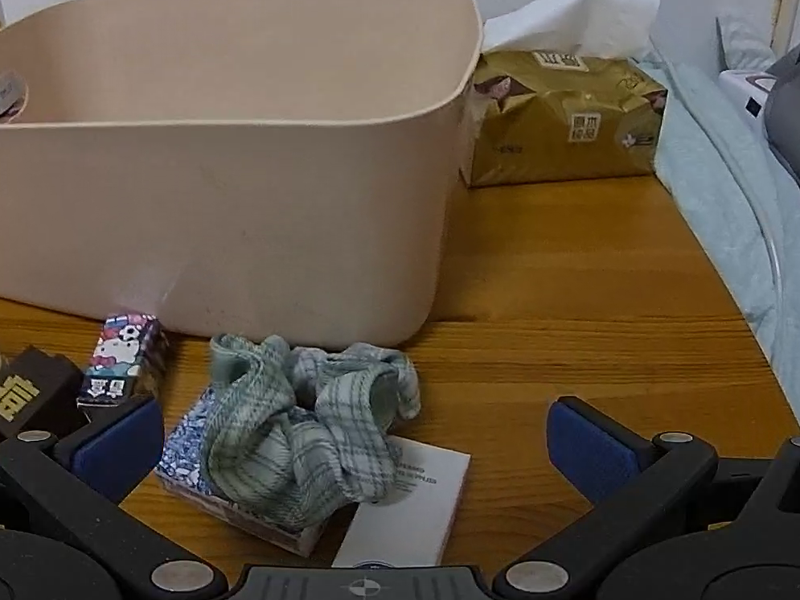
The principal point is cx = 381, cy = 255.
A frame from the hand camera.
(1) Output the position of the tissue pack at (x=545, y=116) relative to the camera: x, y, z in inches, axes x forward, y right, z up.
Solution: (13.2, 4.2, 3.4)
